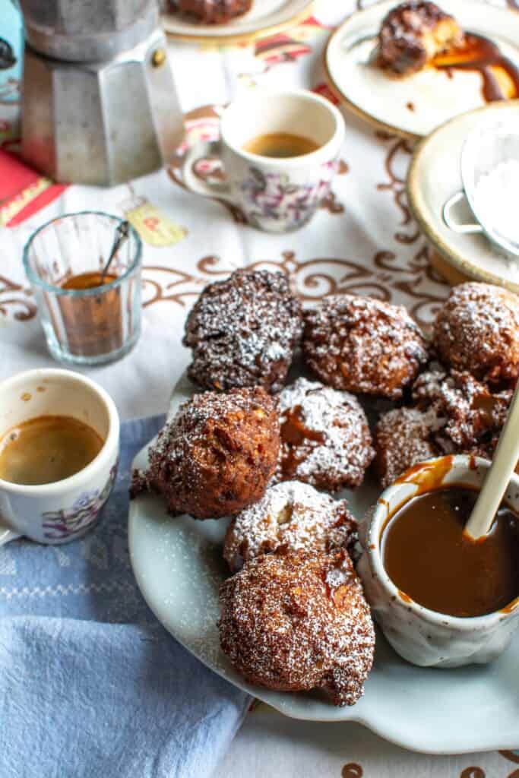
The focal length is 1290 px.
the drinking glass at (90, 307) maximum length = 0.078 m.
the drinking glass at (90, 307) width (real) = 0.054 m.
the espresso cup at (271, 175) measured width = 0.076 m.
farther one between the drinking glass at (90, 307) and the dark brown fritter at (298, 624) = The drinking glass.
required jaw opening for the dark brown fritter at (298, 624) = 0.067 m.
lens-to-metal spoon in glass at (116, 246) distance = 0.670 m.
